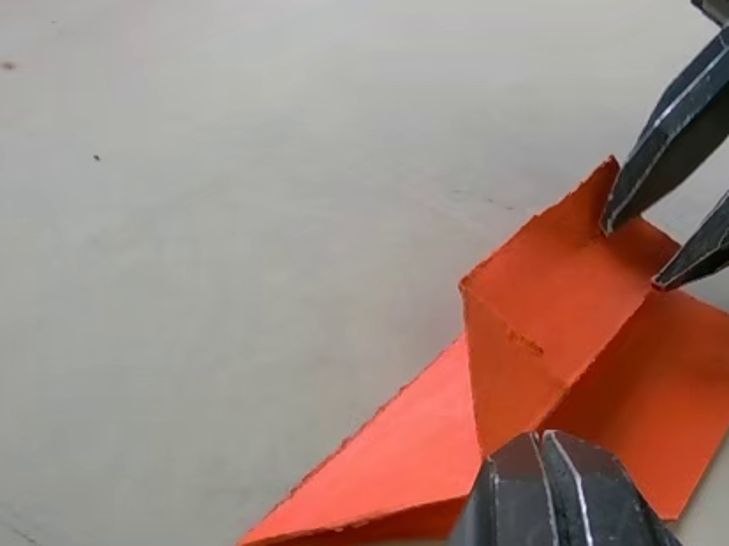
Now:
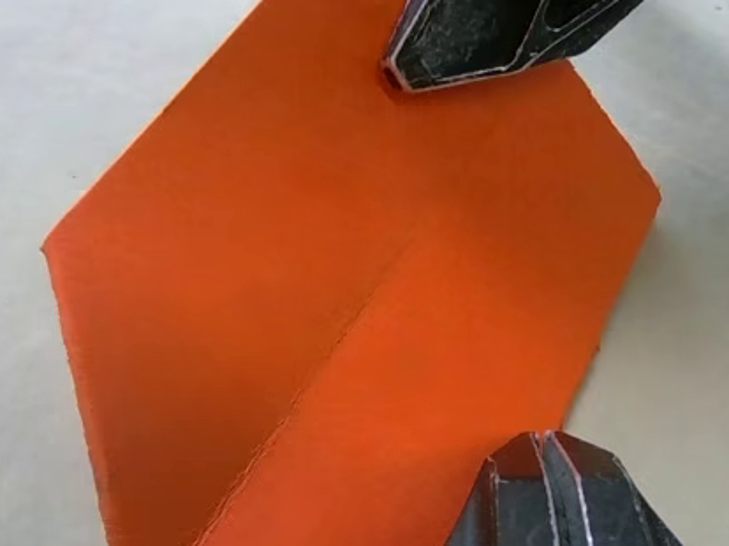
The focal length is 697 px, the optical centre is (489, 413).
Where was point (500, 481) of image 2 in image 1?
on the gripper
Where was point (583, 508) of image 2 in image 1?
on the gripper
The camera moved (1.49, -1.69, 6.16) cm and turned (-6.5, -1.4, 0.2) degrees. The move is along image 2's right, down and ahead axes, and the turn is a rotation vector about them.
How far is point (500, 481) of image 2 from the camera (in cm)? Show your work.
Match in image 1: it moves with the camera, so can't triangulate
Estimated depth: about 7.7 cm
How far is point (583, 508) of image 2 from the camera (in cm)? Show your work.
Match in image 1: it moves with the camera, so can't triangulate
Estimated depth: about 7.1 cm
